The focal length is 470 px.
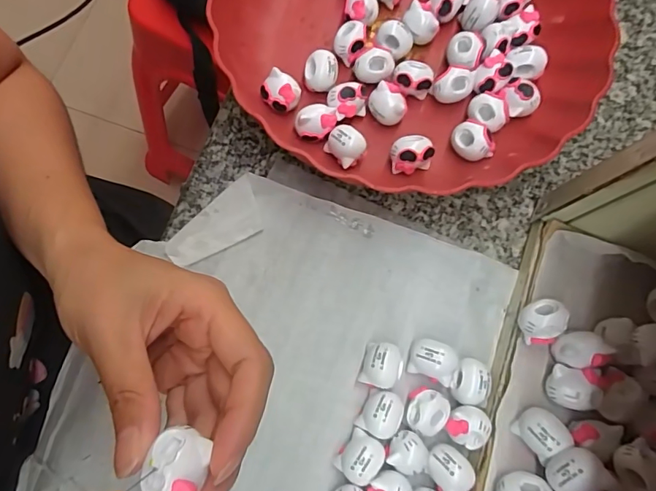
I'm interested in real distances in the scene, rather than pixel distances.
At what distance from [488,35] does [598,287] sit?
17.4 cm

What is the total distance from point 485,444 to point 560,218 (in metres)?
0.136

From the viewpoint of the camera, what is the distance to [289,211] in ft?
0.969

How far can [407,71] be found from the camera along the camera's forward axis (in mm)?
314

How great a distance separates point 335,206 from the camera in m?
0.300

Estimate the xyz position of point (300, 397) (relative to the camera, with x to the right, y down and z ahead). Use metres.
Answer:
(-0.018, 0.088, 0.269)

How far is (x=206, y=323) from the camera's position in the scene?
0.557ft

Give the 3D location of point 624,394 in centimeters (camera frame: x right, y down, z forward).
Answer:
(14.8, 7.6, 26.5)

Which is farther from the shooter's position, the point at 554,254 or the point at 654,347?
the point at 554,254

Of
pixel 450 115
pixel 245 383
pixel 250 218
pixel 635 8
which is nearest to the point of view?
pixel 245 383

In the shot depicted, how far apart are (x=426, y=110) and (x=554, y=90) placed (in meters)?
0.080

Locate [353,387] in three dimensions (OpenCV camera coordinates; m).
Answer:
(0.012, 0.083, 0.276)

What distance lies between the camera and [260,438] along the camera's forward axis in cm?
26.1

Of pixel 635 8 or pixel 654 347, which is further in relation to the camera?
pixel 635 8

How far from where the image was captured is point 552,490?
0.814 ft

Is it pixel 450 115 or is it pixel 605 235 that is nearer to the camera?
pixel 605 235

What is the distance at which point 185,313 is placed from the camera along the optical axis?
0.174 meters

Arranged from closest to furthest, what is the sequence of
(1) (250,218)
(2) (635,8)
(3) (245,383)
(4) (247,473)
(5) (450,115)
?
1. (3) (245,383)
2. (4) (247,473)
3. (1) (250,218)
4. (5) (450,115)
5. (2) (635,8)

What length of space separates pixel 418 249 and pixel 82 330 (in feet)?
0.656

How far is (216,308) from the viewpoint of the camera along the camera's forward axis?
172mm

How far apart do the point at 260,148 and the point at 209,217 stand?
0.199ft

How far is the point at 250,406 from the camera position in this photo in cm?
15.2

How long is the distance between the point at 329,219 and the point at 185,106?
38.18 inches
